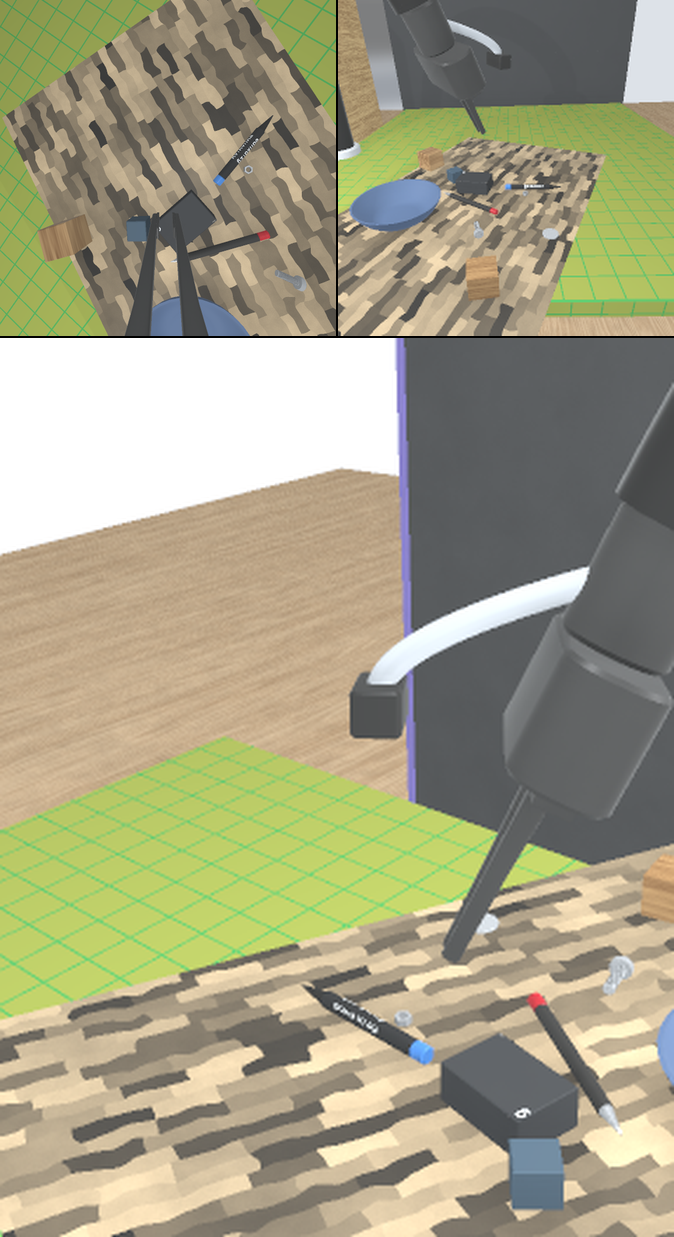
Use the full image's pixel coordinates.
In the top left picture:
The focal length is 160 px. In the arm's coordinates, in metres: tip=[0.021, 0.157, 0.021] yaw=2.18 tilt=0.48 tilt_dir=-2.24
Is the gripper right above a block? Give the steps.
Block: at (138, 228)
Going straight down, the gripper lands at: (177, 194)
Error right in the image ~ -0.049 m
Error up in the image ~ -0.040 m
Image right, in the arm's axes = (cos(yaw), sin(yaw)) = (cos(2.18), sin(2.18)) = (-0.572, 0.820)
Image up, in the arm's axes = (-sin(yaw), cos(yaw)) = (-0.820, -0.572)
Move = error right * image right + error up * image up = -0.049 * (-0.572, 0.820) + (-0.040) * (-0.820, -0.572) = (0.061, -0.017) m
Goal = tip + move = (0.021, 0.157) + (0.061, -0.017) = (0.082, 0.140) m
Length of the move = sqrt(0.061**2 + (-0.017)**2) = 0.063 m
Lined up (within 0.02 m)? 0.063 >= 0.02, so no
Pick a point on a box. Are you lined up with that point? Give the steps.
Box: at (189, 217)
Going straight down, the gripper lands at: (177, 194)
Error right in the image ~ 0.015 m
Error up in the image ~ -0.024 m
Image right, in the arm's axes = (cos(yaw), sin(yaw)) = (cos(2.18), sin(2.18)) = (-0.572, 0.820)
Image up, in the arm's axes = (-sin(yaw), cos(yaw)) = (-0.820, -0.572)
Move = error right * image right + error up * image up = 0.015 * (-0.572, 0.820) + (-0.024) * (-0.820, -0.572) = (0.011, 0.026) m
Goal = tip + move = (0.021, 0.157) + (0.011, 0.026) = (0.032, 0.183) m
Length of the move = sqrt(0.011**2 + 0.026**2) = 0.028 m
Lined up (within 0.02 m)? 0.028 >= 0.02, so no
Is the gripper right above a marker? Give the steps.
Marker: at (241, 152)
Going straight down, the gripper lands at: (177, 194)
Error right in the image ~ 0.081 m
Error up in the image ~ 0.055 m
Image right, in the arm's axes = (cos(yaw), sin(yaw)) = (cos(2.18), sin(2.18)) = (-0.572, 0.820)
Image up, in the arm's axes = (-sin(yaw), cos(yaw)) = (-0.820, -0.572)
Move = error right * image right + error up * image up = 0.081 * (-0.572, 0.820) + 0.055 * (-0.820, -0.572) = (-0.091, 0.035) m
Goal = tip + move = (0.021, 0.157) + (-0.091, 0.035) = (-0.070, 0.192) m
Length of the move = sqrt((-0.091)**2 + 0.035**2) = 0.097 m
Lined up (within 0.02 m)? 0.097 >= 0.02, so no
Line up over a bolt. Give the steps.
Bolt: at (295, 280)
Going straight down, the gripper lands at: (177, 194)
Error right in the image ~ 0.141 m
Error up in the image ~ -0.100 m
Image right, in the arm's axes = (cos(yaw), sin(yaw)) = (cos(2.18), sin(2.18)) = (-0.572, 0.820)
Image up, in the arm's axes = (-sin(yaw), cos(yaw)) = (-0.820, -0.572)
Move = error right * image right + error up * image up = 0.141 * (-0.572, 0.820) + (-0.100) * (-0.820, -0.572) = (0.001, 0.173) m
Goal = tip + move = (0.021, 0.157) + (0.001, 0.173) = (0.022, 0.330) m
Length of the move = sqrt(0.001**2 + 0.173**2) = 0.173 m
Lined up to begin with (within 0.02 m)? 0.173 >= 0.02, so no
